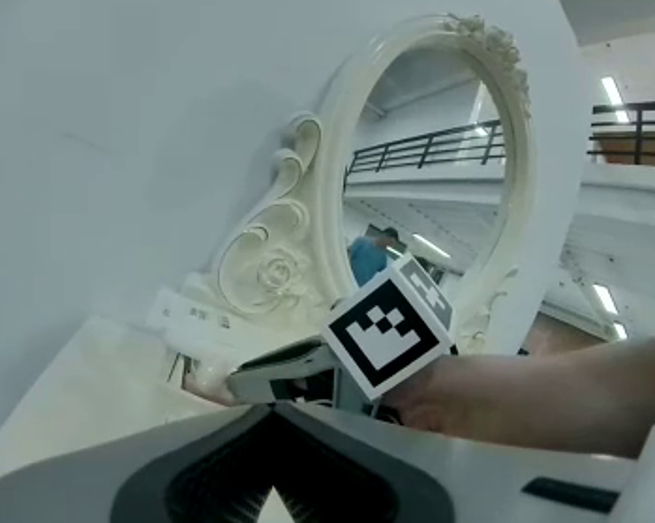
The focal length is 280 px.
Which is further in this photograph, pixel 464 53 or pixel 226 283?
pixel 464 53

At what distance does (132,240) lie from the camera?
360 mm

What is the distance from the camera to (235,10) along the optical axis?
1.147ft

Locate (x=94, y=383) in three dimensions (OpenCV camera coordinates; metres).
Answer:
(-0.260, 0.143, 0.238)

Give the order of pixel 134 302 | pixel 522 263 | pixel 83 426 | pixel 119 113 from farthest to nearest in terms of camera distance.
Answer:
pixel 522 263 → pixel 134 302 → pixel 119 113 → pixel 83 426

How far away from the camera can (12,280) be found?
0.916ft

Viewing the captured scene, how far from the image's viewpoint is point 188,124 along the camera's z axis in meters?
0.362

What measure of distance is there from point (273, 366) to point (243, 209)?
266 mm

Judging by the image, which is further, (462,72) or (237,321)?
(462,72)

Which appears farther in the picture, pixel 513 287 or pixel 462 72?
pixel 513 287

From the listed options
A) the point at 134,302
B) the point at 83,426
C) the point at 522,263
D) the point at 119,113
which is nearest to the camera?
the point at 83,426

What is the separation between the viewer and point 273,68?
39.3cm

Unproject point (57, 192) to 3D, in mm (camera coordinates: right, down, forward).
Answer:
(-392, -110, 296)

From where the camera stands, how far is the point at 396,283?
0.593ft

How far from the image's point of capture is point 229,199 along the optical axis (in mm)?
407

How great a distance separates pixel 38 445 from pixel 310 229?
0.422m

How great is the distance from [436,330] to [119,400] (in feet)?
1.058

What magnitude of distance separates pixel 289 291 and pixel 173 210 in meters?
0.222

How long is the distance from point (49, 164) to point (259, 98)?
0.340m

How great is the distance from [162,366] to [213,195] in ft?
0.845

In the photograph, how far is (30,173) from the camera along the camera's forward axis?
27.1 centimetres

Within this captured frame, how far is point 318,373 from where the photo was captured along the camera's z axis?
0.676ft

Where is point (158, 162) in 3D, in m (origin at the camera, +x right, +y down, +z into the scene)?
(-0.241, -0.151, 0.355)
